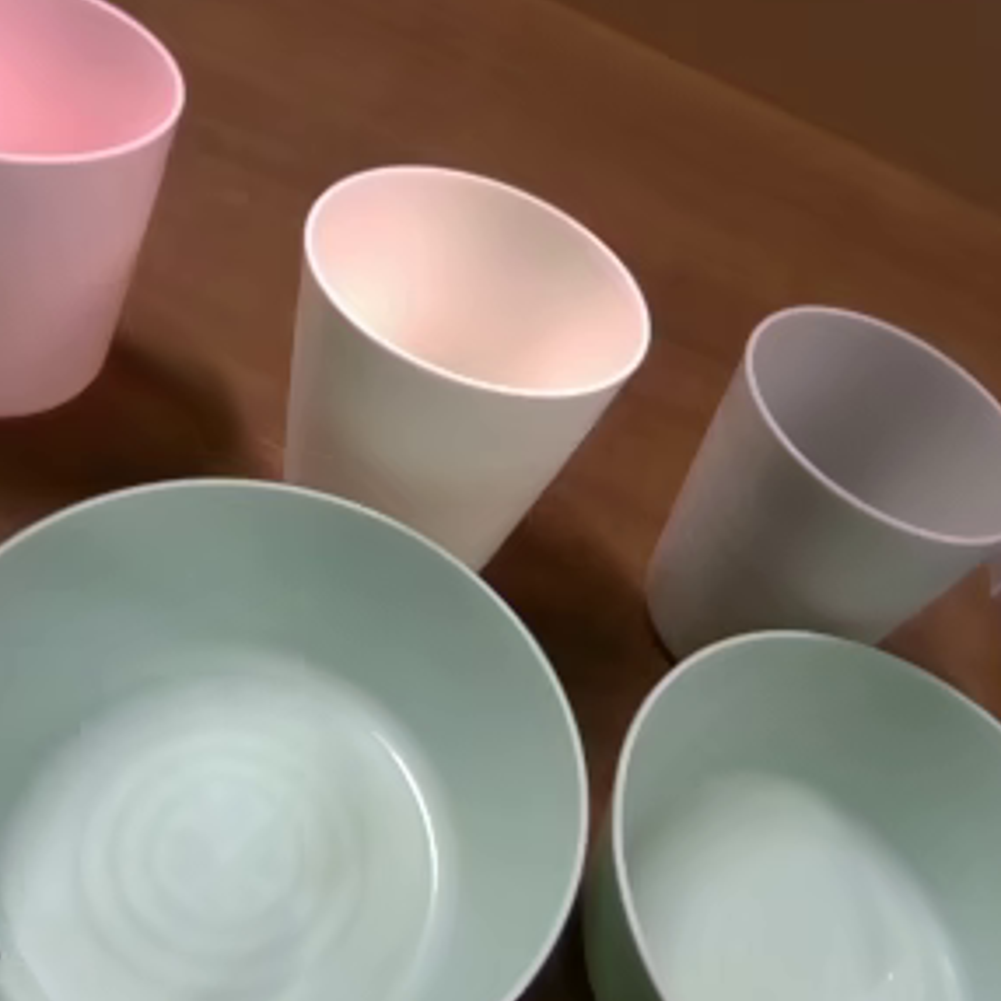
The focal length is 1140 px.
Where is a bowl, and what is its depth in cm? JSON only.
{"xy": [229, 750], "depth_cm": 24.2}
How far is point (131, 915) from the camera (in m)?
0.21
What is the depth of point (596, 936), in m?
0.22
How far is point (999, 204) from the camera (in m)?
0.58
